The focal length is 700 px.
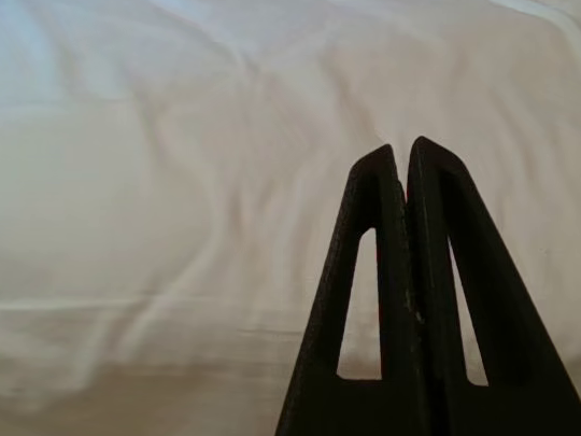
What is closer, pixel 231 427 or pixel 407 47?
pixel 231 427

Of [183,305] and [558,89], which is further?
[558,89]

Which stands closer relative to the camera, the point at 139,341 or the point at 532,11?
the point at 139,341

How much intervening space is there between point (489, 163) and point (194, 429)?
9.54 inches

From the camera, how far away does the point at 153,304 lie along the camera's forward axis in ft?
1.300

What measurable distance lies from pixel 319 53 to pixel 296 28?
4.0 cm

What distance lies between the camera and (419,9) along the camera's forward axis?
54.4cm

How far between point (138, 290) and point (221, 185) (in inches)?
3.05

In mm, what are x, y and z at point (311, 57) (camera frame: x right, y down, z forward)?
(17, -118, 505)

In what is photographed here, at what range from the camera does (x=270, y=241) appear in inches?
15.69

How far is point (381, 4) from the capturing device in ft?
1.815

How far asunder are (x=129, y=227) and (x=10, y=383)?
0.116 meters

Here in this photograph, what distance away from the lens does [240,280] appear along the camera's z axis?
39.1 centimetres

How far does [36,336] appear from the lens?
1.348ft

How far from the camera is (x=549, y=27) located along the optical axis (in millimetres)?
516

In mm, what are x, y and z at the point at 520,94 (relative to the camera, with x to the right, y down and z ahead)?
(158, -85, 458)

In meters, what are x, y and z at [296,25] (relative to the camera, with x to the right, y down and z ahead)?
(0.006, -0.152, 0.539)

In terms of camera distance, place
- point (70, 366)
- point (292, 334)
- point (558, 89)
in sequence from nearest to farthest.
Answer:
point (292, 334) → point (70, 366) → point (558, 89)

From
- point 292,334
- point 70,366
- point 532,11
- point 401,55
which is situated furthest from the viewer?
point 532,11

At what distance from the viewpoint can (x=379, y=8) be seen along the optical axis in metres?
0.551

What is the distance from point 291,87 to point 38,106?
175 millimetres

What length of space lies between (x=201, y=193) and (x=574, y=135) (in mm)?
236

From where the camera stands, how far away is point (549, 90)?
45.8 centimetres
